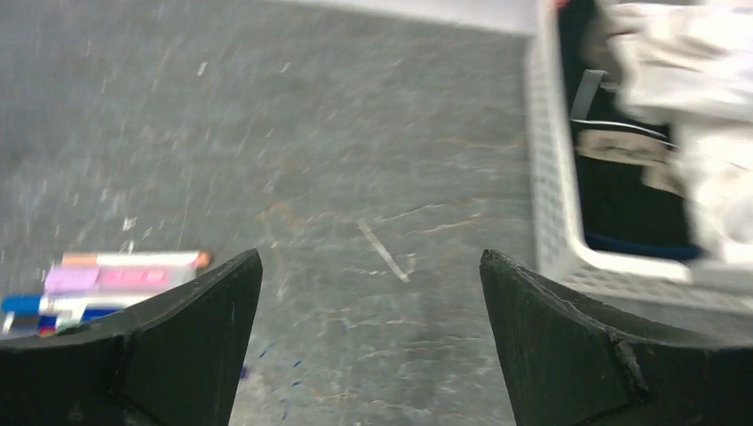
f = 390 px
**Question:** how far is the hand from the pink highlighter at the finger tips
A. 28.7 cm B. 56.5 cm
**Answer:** A

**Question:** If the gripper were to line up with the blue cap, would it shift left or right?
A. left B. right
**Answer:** A

